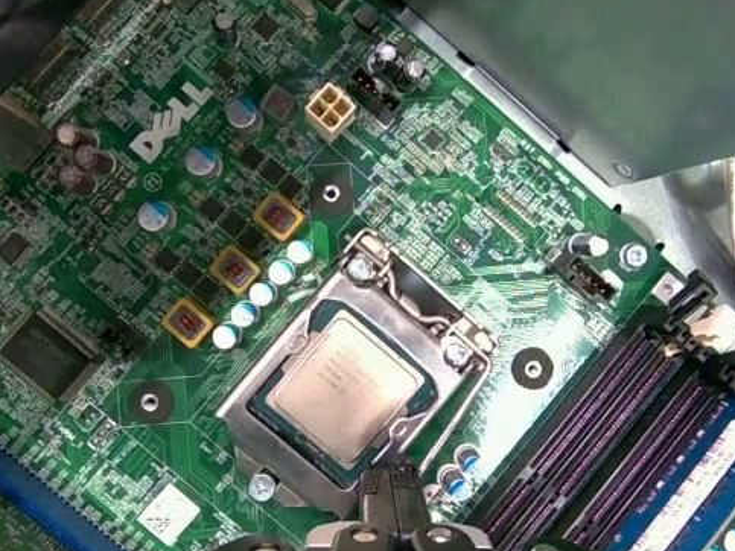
In camera coordinates, point <174, 84> has a depth of 16.3 cm.
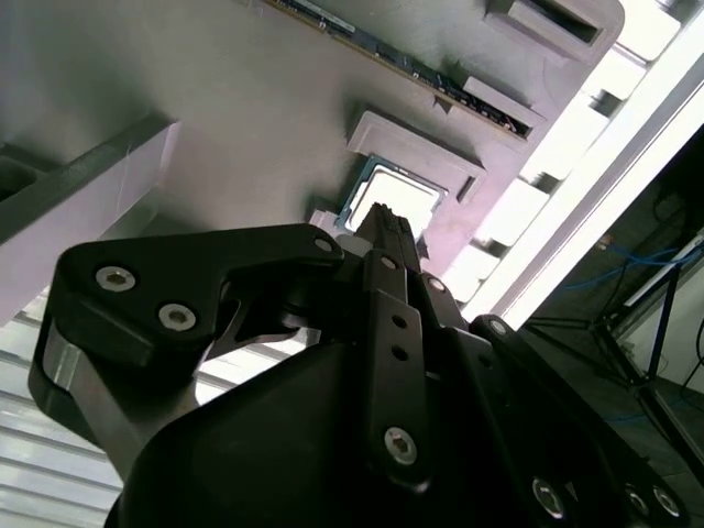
In camera coordinates, point <331, 179> has a depth of 19.6 cm.
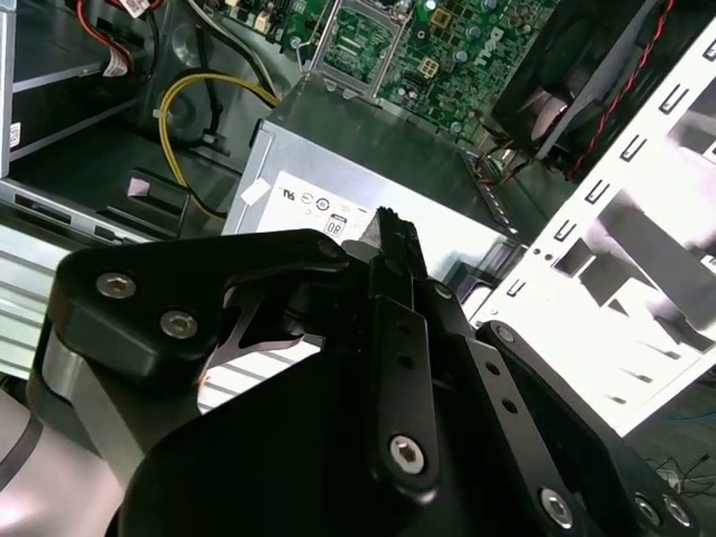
In camera coordinates, point <705, 111> has a depth of 30.7 cm.
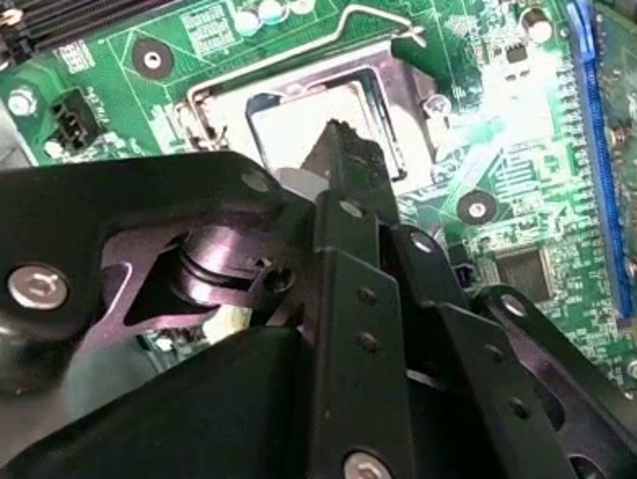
In camera coordinates, point <251, 251> has a depth of 11.2 cm.
